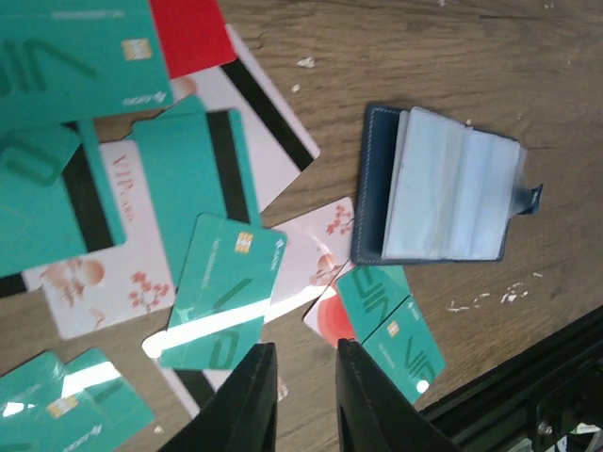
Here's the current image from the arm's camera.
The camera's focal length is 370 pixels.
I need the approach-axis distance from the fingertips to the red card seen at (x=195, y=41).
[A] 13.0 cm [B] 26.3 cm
[A] 13.0 cm
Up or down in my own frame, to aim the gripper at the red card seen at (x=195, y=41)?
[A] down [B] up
[B] up
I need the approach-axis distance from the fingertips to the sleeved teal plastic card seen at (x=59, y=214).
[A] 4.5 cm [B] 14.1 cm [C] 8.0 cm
[C] 8.0 cm
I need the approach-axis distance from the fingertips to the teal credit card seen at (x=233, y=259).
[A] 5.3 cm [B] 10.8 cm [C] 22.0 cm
[B] 10.8 cm
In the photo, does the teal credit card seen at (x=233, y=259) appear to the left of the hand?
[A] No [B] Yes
[B] Yes
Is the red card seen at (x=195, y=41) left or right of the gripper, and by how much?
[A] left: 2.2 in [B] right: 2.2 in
[A] left: 2.2 in
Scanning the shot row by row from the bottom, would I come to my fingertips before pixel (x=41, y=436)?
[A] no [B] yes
[A] no
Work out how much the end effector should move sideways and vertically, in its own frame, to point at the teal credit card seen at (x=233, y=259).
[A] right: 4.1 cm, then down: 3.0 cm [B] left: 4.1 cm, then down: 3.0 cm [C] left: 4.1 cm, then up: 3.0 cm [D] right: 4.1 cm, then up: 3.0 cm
[B] left: 4.1 cm, then down: 3.0 cm
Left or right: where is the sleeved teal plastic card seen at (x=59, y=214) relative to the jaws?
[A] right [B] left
[B] left
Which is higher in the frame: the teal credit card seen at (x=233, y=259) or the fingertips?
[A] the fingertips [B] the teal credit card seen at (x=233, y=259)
[B] the teal credit card seen at (x=233, y=259)
